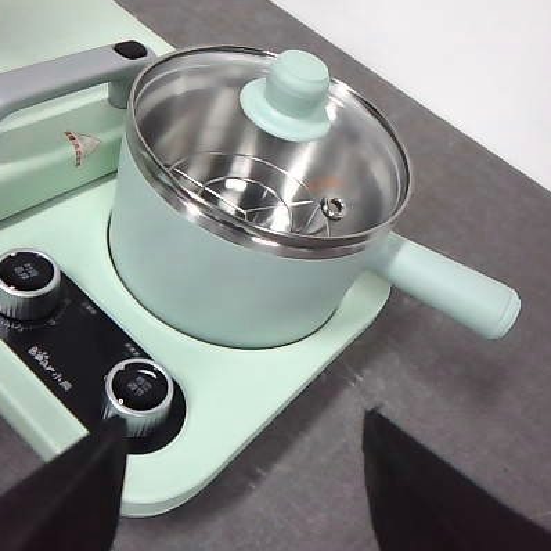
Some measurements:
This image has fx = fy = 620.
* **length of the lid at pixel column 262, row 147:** 15.2 cm
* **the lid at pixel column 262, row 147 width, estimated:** 9.7 cm
